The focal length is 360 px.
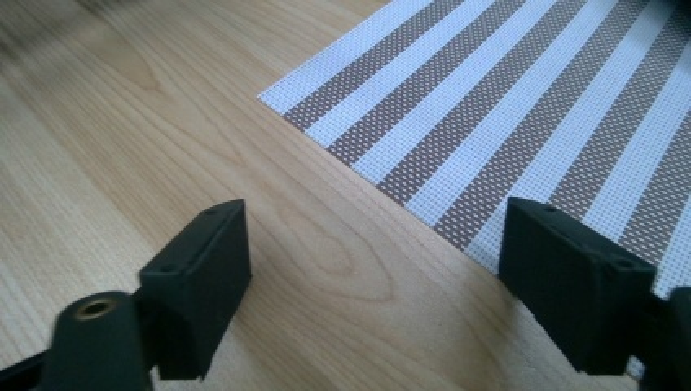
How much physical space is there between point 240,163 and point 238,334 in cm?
5.6

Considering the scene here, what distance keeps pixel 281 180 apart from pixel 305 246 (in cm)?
2.5

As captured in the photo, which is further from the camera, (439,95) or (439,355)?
(439,95)

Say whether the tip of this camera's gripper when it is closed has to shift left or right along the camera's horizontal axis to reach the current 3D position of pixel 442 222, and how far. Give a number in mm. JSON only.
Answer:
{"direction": "right", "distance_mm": 22}

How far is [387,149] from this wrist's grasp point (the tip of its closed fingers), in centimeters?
2.7

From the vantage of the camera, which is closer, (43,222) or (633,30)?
(43,222)

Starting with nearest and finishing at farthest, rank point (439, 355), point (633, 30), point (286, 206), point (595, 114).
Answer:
point (439, 355), point (286, 206), point (595, 114), point (633, 30)

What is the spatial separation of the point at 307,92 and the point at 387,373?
0.102 m

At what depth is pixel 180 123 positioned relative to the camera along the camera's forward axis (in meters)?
0.130

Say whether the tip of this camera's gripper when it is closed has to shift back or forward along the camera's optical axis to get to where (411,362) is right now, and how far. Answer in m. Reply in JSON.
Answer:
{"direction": "back", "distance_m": 0.021}

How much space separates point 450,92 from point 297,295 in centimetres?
9.6

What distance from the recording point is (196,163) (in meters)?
0.121

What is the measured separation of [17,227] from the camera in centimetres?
10.8

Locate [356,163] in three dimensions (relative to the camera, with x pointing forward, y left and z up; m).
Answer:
(0.122, -0.004, 0.011)

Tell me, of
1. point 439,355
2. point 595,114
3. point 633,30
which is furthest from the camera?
point 633,30

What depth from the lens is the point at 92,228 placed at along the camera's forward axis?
4.27 inches

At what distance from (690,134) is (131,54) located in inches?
8.67

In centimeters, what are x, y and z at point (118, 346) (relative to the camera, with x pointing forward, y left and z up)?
(4.8, 3.1, -2.1)

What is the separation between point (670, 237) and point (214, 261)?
0.132 m

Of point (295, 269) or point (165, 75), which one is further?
point (165, 75)

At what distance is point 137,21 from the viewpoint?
0.159m

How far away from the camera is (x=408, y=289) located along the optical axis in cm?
10.1

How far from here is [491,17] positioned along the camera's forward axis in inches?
6.40

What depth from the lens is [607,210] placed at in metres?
0.113

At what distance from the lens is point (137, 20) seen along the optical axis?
0.160 m

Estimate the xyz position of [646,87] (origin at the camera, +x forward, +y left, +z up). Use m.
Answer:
(0.141, -0.120, 0.043)

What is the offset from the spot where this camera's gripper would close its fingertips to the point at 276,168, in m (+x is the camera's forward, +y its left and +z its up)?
(0.008, 0.032, 0.016)
